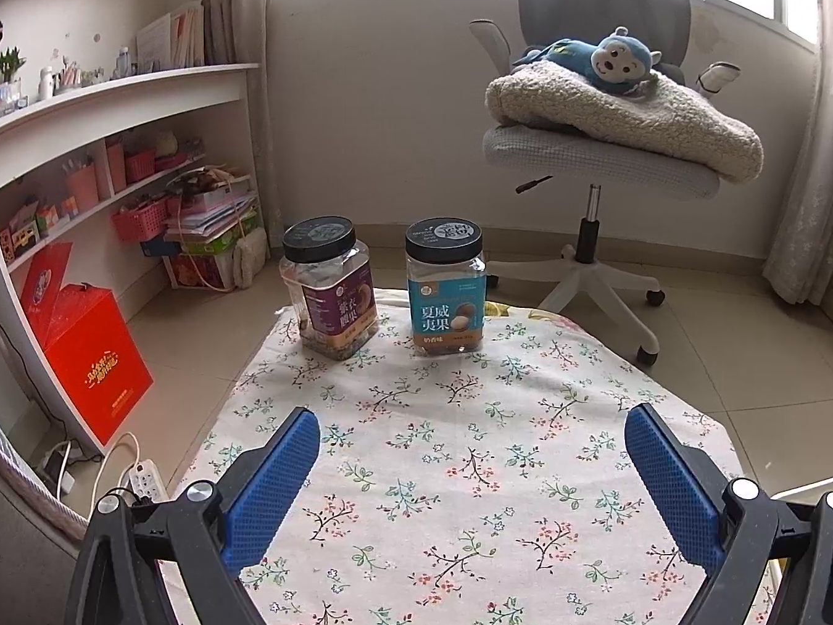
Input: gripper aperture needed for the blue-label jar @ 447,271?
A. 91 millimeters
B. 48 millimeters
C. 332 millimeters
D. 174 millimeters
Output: A
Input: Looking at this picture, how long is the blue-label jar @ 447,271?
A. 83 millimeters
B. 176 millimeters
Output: B
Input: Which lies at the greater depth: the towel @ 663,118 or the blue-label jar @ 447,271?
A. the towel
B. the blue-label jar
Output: A
